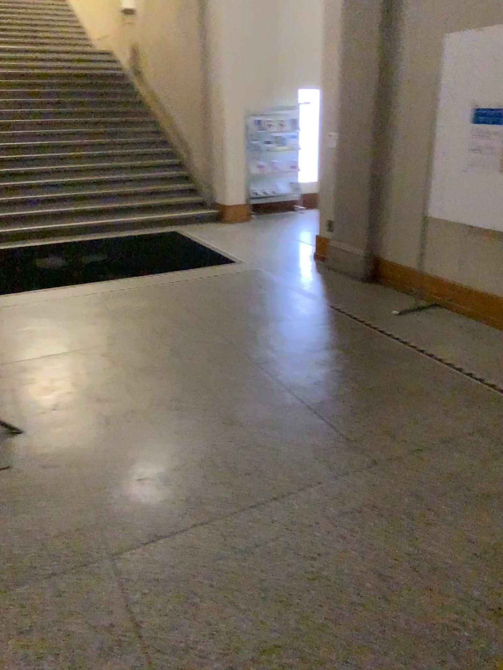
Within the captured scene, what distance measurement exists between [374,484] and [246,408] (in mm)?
871

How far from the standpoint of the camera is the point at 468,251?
13.2 feet

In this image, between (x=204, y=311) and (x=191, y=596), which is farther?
(x=204, y=311)

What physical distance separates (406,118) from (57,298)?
3.32 meters

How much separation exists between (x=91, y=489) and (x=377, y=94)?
4008 millimetres

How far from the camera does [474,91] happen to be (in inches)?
140

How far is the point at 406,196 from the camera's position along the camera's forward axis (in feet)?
15.5

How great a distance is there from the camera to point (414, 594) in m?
1.83

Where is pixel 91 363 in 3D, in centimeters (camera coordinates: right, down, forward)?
(-102, 23, 356)

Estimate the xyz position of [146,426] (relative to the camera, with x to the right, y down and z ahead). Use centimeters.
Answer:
(-53, 51, 284)

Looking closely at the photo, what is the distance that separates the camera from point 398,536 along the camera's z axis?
207 cm

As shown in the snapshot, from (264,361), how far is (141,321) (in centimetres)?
120

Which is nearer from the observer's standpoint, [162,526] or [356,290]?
[162,526]

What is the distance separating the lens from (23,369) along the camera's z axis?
351 cm

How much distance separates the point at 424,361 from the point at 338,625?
2.09 metres

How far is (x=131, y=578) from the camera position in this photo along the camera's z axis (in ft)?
6.25

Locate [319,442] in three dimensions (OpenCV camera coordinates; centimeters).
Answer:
(33, 55, 268)

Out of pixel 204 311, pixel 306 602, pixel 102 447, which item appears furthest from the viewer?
pixel 204 311

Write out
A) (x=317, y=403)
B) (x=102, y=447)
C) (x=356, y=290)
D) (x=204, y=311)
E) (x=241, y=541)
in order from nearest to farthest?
(x=241, y=541), (x=102, y=447), (x=317, y=403), (x=204, y=311), (x=356, y=290)

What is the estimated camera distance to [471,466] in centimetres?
247

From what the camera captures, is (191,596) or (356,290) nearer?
(191,596)

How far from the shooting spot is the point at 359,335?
12.9 ft

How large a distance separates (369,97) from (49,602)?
4460mm
